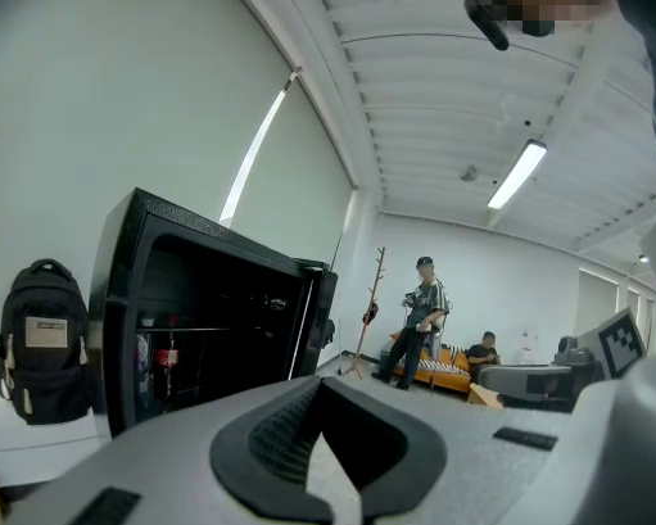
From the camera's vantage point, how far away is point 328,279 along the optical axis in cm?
44.6

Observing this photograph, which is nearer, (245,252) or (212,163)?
(245,252)

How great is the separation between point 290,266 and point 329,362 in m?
2.52

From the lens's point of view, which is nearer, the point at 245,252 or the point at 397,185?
the point at 245,252

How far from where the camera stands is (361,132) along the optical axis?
6.480 ft

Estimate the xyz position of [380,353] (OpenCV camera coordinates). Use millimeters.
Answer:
(920, 1555, 3037)

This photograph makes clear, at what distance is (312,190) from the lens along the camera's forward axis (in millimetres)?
1798

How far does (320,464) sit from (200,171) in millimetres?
1740

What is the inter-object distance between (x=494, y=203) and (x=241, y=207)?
9.058 feet

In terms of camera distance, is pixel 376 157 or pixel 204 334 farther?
pixel 376 157

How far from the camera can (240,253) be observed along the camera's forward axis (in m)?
0.27

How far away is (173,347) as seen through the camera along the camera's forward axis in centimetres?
39.1

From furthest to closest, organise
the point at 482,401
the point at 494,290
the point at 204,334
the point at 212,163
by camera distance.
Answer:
the point at 494,290
the point at 482,401
the point at 212,163
the point at 204,334

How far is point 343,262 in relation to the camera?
262.4 cm

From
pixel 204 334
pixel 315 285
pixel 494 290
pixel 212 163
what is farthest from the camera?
pixel 494 290

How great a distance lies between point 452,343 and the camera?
2711mm

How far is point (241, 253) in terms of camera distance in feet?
0.90

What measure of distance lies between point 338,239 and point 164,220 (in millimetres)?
2498

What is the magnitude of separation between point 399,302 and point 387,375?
1281 millimetres

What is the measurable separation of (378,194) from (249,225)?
8.388 ft

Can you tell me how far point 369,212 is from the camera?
300.4 centimetres

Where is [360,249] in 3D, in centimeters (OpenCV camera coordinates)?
(47.6, -19.5, 286.3)

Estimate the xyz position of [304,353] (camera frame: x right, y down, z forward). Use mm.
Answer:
(-53, 212, 415)
